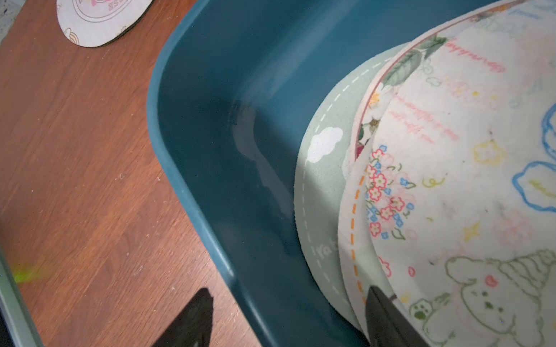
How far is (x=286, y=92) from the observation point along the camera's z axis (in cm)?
17.7

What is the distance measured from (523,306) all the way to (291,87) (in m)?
0.164

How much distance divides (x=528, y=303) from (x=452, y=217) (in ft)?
0.128

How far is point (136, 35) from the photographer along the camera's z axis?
0.242m

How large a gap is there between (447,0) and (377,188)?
12.3cm

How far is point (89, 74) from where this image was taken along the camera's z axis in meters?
0.263

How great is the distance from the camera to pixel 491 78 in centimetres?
10.9

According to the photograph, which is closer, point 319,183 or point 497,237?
point 497,237

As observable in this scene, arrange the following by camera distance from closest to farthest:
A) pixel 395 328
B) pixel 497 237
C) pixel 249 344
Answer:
pixel 395 328 → pixel 497 237 → pixel 249 344

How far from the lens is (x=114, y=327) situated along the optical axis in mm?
219

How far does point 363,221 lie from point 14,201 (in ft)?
1.228

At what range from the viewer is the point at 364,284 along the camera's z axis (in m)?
0.128

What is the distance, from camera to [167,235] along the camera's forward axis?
0.208 meters

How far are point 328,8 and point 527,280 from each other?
0.182 metres

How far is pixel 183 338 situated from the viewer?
7.3 cm

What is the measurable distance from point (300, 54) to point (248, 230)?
0.123 m

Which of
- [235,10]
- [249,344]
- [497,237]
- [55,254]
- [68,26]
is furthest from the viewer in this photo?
[68,26]

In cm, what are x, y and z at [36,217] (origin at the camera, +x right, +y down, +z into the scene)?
(-25.4, 4.3, 27.1)

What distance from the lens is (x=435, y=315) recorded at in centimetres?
10.8

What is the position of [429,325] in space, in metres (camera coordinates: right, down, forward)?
(0.069, 0.064, 0.109)

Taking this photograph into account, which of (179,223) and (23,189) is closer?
(179,223)

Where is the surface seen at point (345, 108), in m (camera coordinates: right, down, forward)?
(0.044, -0.040, 0.154)

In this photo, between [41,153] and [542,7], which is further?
[41,153]
